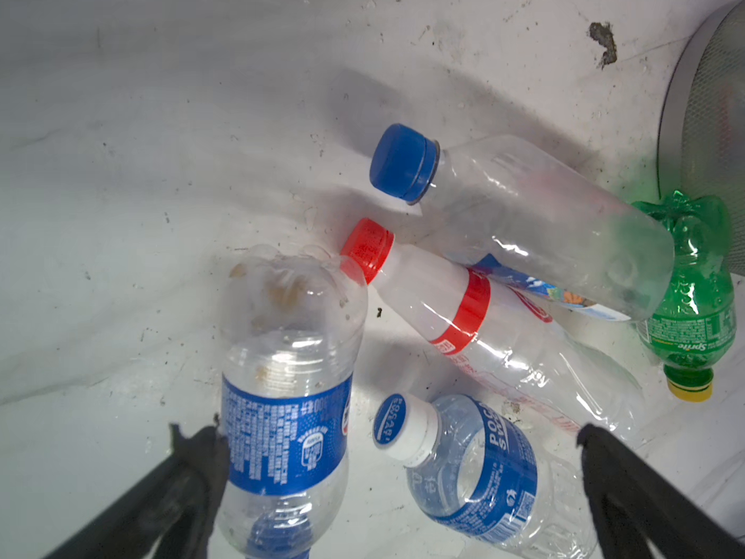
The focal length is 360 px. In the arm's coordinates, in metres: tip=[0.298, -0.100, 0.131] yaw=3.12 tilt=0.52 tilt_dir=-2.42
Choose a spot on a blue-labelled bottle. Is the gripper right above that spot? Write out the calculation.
Blue-labelled bottle: pixel (287, 373)
Where the gripper would land: (353, 356)
Error right in the picture ≈ -0.027 m
Error up in the picture ≈ 0.000 m
Picture right, in the arm's axes = (cos(yaw), sin(yaw)) = (cos(3.12), sin(3.12)) = (-1.000, 0.022)
Picture up, in the arm's axes = (-sin(yaw), cos(yaw)) = (-0.022, -1.000)
Move = error right × picture right + error up × picture up = -0.027 × (-1.000, 0.022) + 0.000 × (-0.022, -1.000) = (0.027, -0.001) m
New position = tip + move = (0.298, -0.100) + (0.027, -0.001) = (0.325, -0.101) m
Length of the move = √(0.027² + (-0.001)²) = 0.027 m
Lined up (within 0.02 m)? 0.027 ≥ 0.02, so no
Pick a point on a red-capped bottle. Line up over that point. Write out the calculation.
Red-capped bottle: pixel (457, 312)
Where the gripper would land: (353, 356)
Error right in the picture ≈ 0.057 m
Error up in the picture ≈ 0.008 m
Picture right, in the arm's axes = (cos(yaw), sin(yaw)) = (cos(3.12), sin(3.12)) = (-1.000, 0.022)
Picture up, in the arm's axes = (-sin(yaw), cos(yaw)) = (-0.022, -1.000)
Move = error right × picture right + error up × picture up = 0.057 × (-1.000, 0.022) + 0.008 × (-0.022, -1.000) = (-0.057, -0.007) m
New position = tip + move = (0.298, -0.100) + (-0.057, -0.007) = (0.241, -0.107) m
Length of the move = √((-0.057)² + (-0.007)²) = 0.057 m
Lined up before moving (within 0.02 m)? 0.057 ≥ 0.02, so no
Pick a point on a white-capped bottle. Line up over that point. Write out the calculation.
White-capped bottle: pixel (480, 472)
Where the gripper would land: (353, 356)
Error right in the picture ≈ 0.067 m
Error up in the picture ≈ -0.071 m
Picture right, in the arm's axes = (cos(yaw), sin(yaw)) = (cos(3.12), sin(3.12)) = (-1.000, 0.022)
Picture up, in the arm's axes = (-sin(yaw), cos(yaw)) = (-0.022, -1.000)
Move = error right × picture right + error up × picture up = 0.067 × (-1.000, 0.022) + (-0.071) × (-0.022, -1.000) = (-0.065, 0.072) m
New position = tip + move = (0.298, -0.100) + (-0.065, 0.072) = (0.233, -0.028) m
Length of the move = √((-0.065)² + 0.072²) = 0.097 m
Lined up before moving (within 0.02 m)? 0.097 ≥ 0.02, so no
